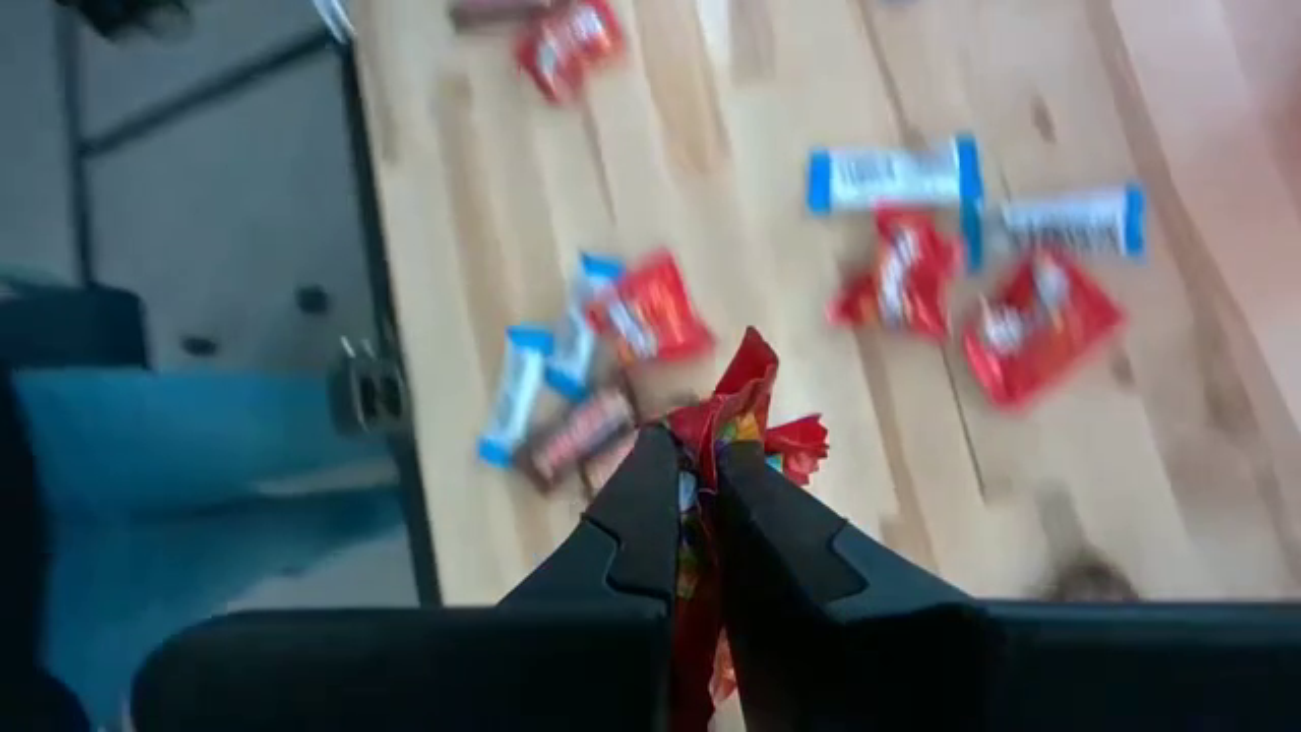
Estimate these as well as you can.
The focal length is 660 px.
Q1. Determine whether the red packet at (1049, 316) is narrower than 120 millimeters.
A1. Yes.

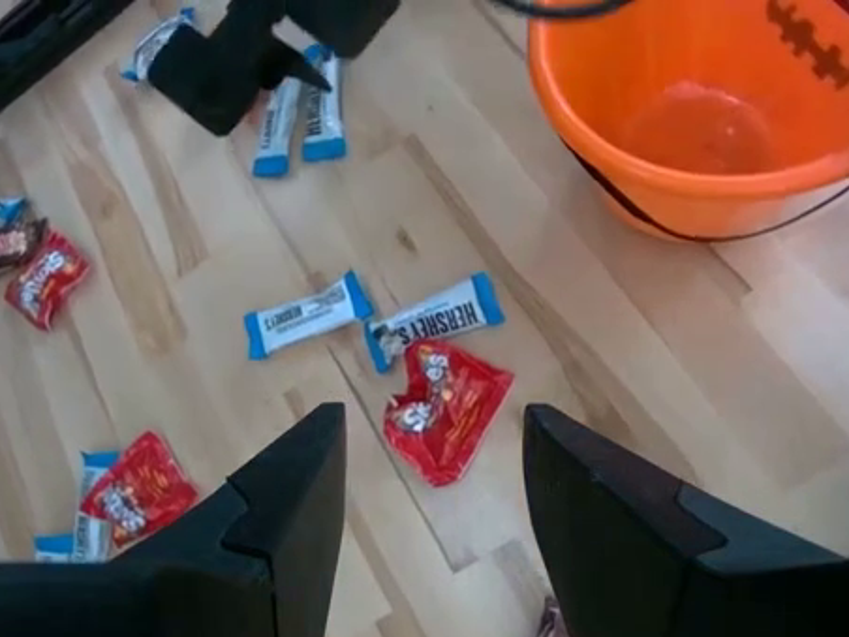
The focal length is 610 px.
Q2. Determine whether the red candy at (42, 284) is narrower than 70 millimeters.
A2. Yes.

